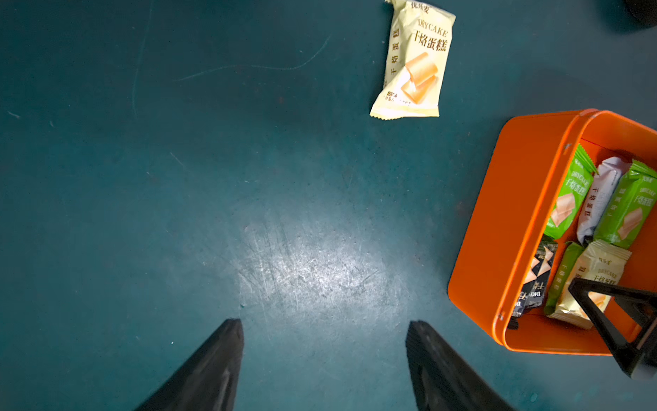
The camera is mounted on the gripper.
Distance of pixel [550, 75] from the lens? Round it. About 0.21 m from the camera.
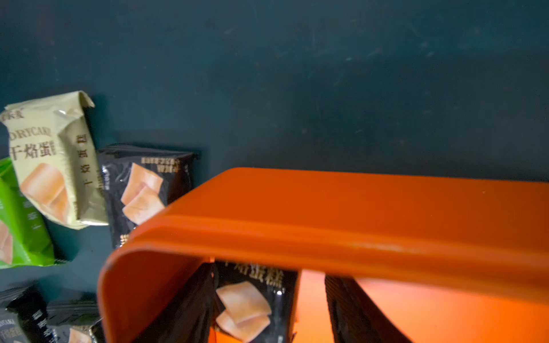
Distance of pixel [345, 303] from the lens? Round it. About 0.07 m from the camera.
